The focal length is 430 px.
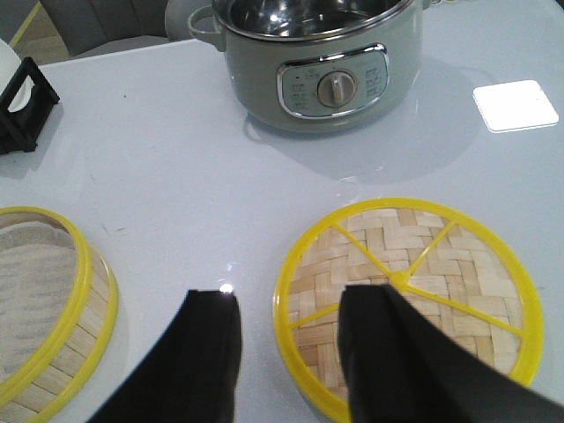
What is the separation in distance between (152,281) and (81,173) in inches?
8.55

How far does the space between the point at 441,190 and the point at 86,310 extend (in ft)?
1.20

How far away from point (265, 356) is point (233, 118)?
1.096ft

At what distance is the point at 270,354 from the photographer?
382 mm

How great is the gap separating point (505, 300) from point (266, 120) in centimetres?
32.0

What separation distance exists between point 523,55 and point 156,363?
64.9 centimetres

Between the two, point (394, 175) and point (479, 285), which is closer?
point (479, 285)

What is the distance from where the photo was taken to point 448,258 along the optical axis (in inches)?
14.83

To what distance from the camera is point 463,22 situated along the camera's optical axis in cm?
65.0

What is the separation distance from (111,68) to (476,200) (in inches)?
23.67

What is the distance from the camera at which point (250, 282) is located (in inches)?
16.95

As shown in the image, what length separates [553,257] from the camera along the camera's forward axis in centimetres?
39.6

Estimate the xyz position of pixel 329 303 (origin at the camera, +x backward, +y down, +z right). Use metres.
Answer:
(-0.371, 0.087, 0.043)

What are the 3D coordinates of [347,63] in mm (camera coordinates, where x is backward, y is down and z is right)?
(-444, -140, 70)

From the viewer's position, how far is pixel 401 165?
0.49 m

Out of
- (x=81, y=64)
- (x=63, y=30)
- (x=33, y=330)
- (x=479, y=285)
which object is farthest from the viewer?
(x=63, y=30)

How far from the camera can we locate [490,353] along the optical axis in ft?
1.08

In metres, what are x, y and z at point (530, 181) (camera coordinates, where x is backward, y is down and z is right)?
(-0.452, -0.021, 0.259)

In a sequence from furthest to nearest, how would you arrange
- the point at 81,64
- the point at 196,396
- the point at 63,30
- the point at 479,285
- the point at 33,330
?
1. the point at 63,30
2. the point at 81,64
3. the point at 33,330
4. the point at 479,285
5. the point at 196,396

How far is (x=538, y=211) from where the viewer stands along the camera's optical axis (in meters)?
0.43

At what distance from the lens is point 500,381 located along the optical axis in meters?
0.07

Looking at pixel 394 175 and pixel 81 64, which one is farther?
pixel 81 64

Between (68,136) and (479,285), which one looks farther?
(68,136)
